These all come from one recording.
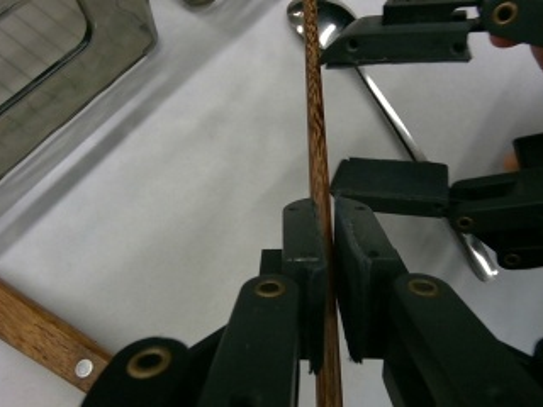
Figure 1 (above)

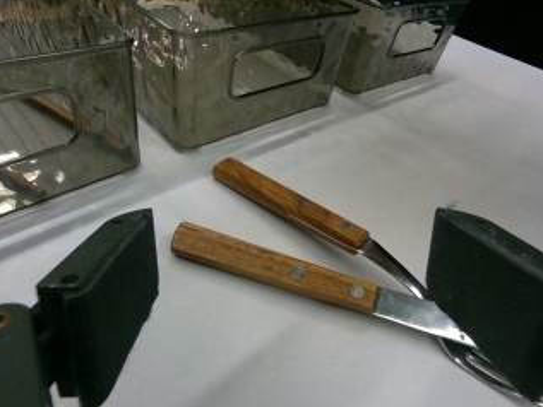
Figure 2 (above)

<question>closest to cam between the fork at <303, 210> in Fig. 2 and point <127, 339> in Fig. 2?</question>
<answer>point <127, 339> in Fig. 2</answer>
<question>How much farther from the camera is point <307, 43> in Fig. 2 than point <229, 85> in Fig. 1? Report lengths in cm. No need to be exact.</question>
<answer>8 centimeters</answer>
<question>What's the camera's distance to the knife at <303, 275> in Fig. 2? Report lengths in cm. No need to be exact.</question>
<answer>17 centimeters</answer>
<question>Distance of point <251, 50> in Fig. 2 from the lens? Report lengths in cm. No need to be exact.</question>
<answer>22 centimeters</answer>
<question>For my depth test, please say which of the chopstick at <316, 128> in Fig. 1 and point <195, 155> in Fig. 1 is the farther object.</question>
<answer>point <195, 155> in Fig. 1</answer>
